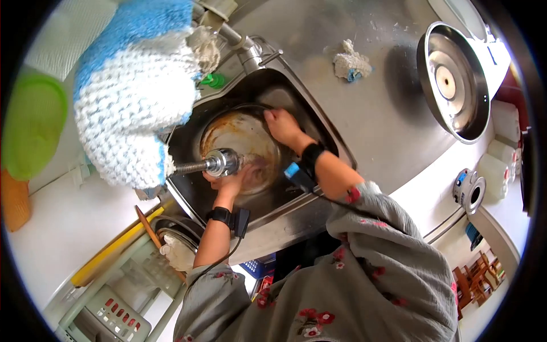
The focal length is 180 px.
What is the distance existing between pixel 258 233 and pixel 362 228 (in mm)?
340

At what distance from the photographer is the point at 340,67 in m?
0.268

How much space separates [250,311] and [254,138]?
1.188 ft

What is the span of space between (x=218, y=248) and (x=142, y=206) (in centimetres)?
33.1

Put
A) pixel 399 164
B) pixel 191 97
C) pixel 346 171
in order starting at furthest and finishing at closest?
pixel 399 164 > pixel 346 171 > pixel 191 97

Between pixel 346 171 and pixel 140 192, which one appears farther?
pixel 140 192

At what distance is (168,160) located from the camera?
158 mm

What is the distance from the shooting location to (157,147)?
133 mm

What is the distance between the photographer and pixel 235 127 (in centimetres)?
41.8

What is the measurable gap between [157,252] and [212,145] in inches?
18.86

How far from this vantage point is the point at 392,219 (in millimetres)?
190

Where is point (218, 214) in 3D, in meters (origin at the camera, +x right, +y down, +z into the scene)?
(-0.109, 0.093, 0.373)

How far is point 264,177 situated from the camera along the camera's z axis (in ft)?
1.472

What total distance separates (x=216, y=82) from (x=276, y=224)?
38.3 centimetres

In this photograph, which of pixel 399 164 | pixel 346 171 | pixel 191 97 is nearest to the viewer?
pixel 191 97

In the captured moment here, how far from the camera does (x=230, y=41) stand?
0.769 feet

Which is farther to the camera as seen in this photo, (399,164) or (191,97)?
(399,164)

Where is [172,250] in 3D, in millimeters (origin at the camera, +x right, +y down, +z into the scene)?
(-290, 236, 439)

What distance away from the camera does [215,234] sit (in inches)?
13.50

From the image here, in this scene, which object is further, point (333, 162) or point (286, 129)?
point (286, 129)

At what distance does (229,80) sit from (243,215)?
12.37 inches

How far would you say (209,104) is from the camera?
1.810ft

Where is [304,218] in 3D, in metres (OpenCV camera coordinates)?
(0.095, 0.118, 0.428)
